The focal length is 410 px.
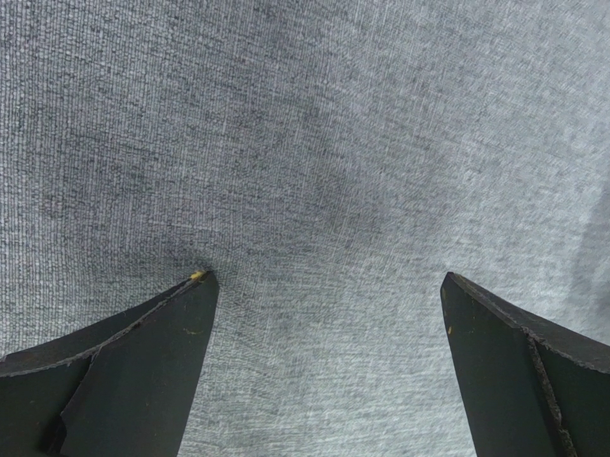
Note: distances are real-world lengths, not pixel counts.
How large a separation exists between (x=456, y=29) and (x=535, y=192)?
9.4 cm

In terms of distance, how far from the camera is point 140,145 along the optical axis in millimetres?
133

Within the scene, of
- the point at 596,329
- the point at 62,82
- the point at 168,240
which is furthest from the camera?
the point at 596,329

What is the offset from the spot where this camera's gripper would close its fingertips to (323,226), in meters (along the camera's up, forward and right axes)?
(0.021, 0.016, -0.001)

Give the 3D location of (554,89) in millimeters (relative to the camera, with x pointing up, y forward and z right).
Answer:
(66, 187, 118)

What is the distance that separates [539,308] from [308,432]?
14.8 centimetres

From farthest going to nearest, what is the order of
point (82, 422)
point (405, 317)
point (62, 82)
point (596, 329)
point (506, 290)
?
point (596, 329)
point (506, 290)
point (405, 317)
point (62, 82)
point (82, 422)

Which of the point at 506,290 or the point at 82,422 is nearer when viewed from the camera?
the point at 82,422

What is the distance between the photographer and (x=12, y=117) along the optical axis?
0.12 meters

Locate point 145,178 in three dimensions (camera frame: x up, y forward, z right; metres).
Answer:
(0.016, 0.137, -0.051)

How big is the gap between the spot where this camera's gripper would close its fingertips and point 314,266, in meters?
0.02

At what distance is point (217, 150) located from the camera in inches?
5.60

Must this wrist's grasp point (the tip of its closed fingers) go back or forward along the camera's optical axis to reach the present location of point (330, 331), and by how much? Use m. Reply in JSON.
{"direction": "forward", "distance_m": 0.032}

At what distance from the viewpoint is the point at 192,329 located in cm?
12.8

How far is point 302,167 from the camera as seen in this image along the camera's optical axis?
0.15 meters

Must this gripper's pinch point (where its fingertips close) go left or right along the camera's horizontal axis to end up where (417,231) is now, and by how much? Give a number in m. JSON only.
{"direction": "right", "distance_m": 0.042}

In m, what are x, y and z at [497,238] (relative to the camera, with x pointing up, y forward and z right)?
(-0.005, 0.202, 0.097)

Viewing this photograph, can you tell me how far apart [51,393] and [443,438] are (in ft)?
0.74

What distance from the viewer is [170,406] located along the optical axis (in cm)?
11.1

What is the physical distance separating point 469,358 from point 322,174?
0.272 feet

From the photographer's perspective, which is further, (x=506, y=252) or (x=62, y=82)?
(x=506, y=252)

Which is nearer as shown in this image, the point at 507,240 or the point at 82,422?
the point at 82,422

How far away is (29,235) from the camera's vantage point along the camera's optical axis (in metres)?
0.13

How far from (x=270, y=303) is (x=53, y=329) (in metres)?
0.07

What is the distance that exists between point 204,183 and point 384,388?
0.441 feet

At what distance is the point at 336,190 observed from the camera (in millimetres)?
162

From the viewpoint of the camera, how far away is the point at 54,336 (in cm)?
14.1
